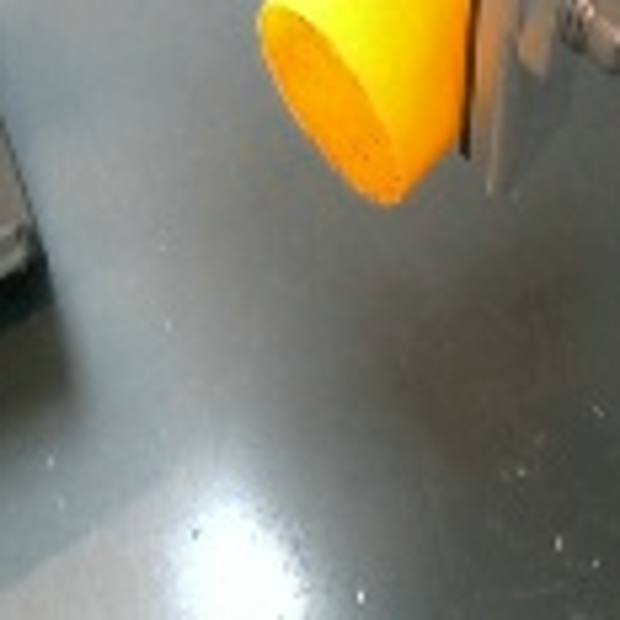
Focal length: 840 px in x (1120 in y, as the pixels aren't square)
0.069 m: is point column 301, row 526 farther than that from the camera? Yes.
Tell me whether point column 269, row 216 is closer to the camera than point column 130, row 2. Yes.
Which is nearer in depth, point column 157, row 125 or point column 24, row 579? Point column 24, row 579.
What's the distance to point column 195, row 483 from the camera position? ~0.178 m.
the depth at point column 531, row 473? ~0.171 m.
I'm wondering how far point column 24, row 579 is from point column 301, row 526. ~0.055 m.
